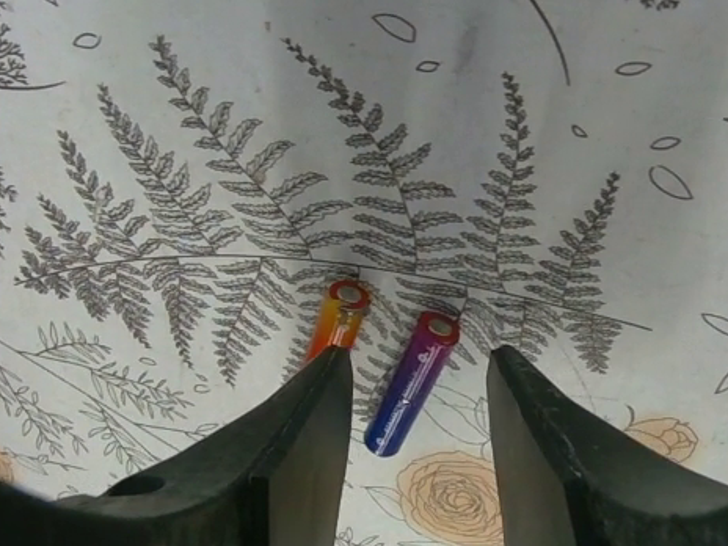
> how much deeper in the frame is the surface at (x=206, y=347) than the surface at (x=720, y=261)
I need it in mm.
55 millimeters.
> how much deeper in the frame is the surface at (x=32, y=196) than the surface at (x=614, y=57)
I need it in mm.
59 millimeters.
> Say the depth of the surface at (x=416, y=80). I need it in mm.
Estimated at 130 millimeters.
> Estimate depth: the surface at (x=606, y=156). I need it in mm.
Close to 126 millimeters.
